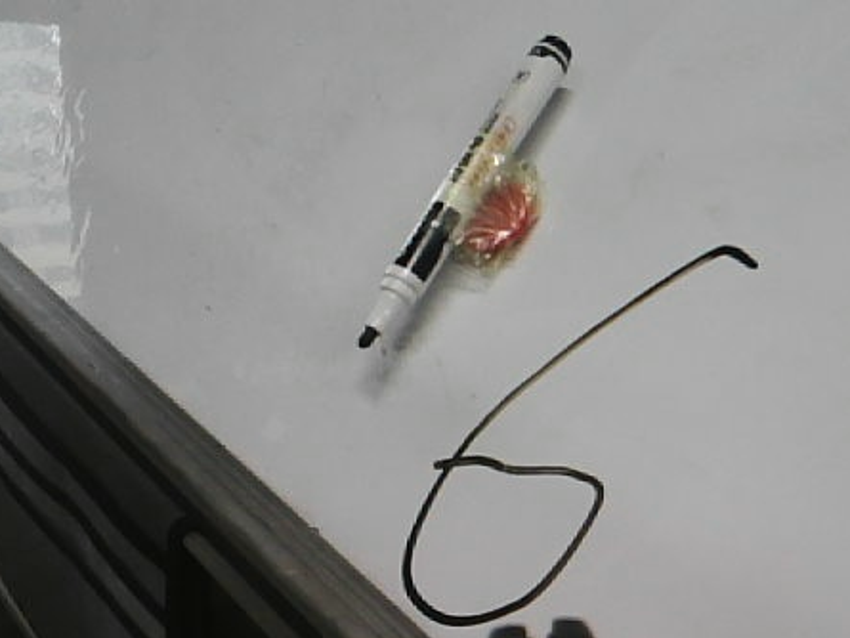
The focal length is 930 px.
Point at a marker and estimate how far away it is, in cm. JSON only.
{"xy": [453, 205], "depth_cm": 33.5}
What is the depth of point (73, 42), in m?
0.558
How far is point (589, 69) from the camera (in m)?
0.369
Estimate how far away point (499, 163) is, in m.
0.346
